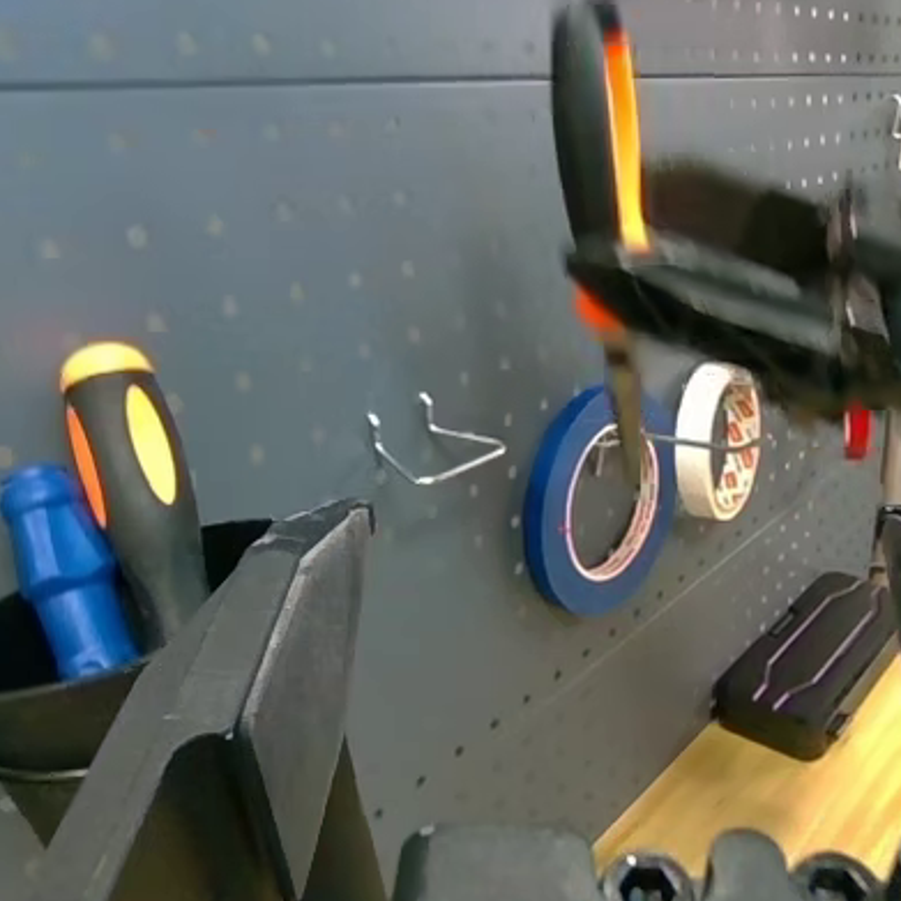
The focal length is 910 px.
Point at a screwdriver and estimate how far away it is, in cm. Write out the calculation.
Location: (118, 415)
Opposite edges: (91, 507), (187, 475)
Apparent span = √((187 - 91)² + (507 - 475)²) = 101 px
Actual span ≈ 2.4 cm
Depth = focal length · actual span / apparent span = 910 · 2.4 / 101 = 21.6 cm
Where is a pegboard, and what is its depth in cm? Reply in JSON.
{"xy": [314, 213], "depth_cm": 29.6}
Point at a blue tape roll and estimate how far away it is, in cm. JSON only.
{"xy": [584, 588], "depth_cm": 44.4}
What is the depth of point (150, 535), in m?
0.222
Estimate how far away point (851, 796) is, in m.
0.563
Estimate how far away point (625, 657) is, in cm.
51.9
